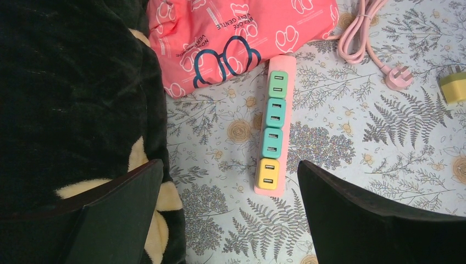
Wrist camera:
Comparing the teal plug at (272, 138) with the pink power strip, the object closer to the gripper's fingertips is the teal plug.
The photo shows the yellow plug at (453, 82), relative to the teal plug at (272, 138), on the right.
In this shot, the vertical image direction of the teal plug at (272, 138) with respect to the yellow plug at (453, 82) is down.
